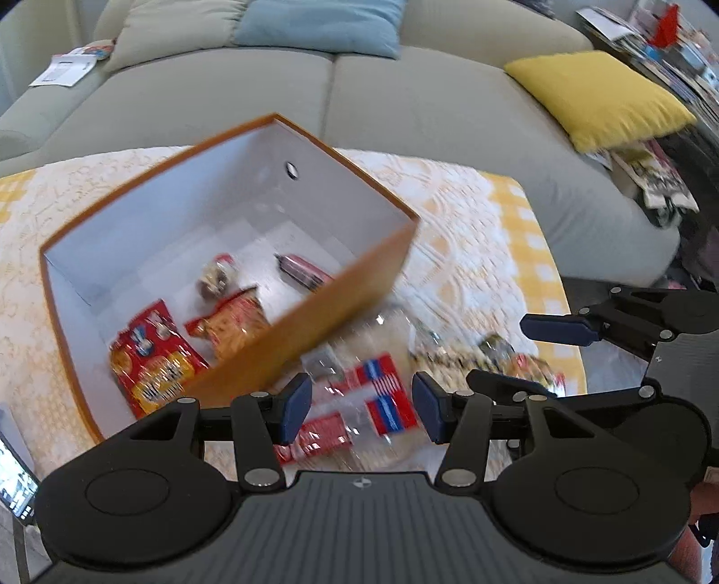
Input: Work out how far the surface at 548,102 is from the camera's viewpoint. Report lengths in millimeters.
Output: Around 657 millimeters.
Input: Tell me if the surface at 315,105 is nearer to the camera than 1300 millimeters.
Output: Yep.
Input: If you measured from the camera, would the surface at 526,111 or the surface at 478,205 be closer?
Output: The surface at 478,205.
